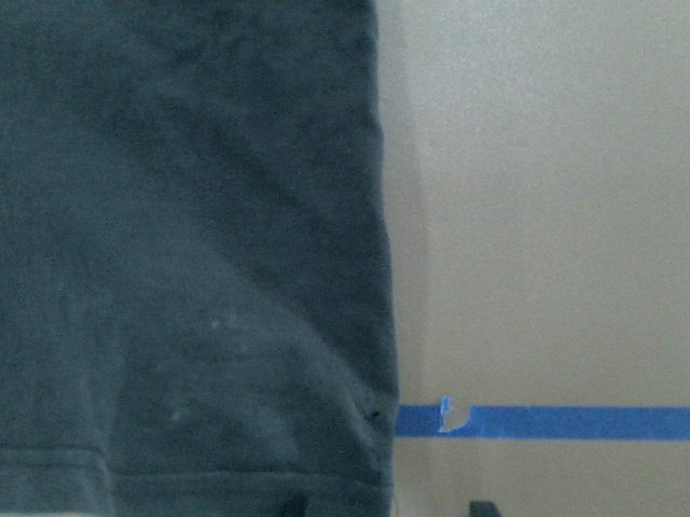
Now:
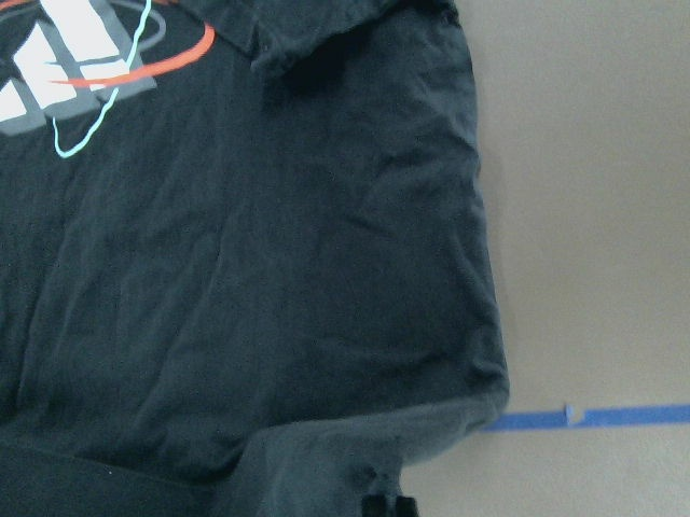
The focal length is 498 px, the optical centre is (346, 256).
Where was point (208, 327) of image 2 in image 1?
out of view
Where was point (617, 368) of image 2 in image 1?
[531, 328]
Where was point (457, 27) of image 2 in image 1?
out of view
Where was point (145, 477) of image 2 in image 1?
out of view
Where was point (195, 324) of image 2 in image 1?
out of view
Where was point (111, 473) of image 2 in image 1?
out of view
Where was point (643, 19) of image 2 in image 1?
out of view
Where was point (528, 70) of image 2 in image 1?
out of view
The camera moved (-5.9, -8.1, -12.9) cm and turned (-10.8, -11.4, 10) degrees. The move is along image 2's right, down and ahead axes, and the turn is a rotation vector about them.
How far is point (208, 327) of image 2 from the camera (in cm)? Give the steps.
In image 1: out of view, so can't triangulate
Estimated depth ~ 32.3 cm
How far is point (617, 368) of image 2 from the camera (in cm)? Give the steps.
In image 1: (531, 328)
Lens distortion: small
Without the rotation = (531, 328) rotated by (10.8, 11.4, -10) degrees = (656, 191)
Parallax in y = 191 - 368 = -177 px
Pixels from centre = 191 - 256 = -65 px
Depth = (focal length * move down - pixels from centre * move ahead) / parallax = (498 * (-8.1) - (-65) * (-12.9)) / (-177) = (-4033.8 - 838.5) / (-177) = -4872.3 / (-177) = 27.5 cm
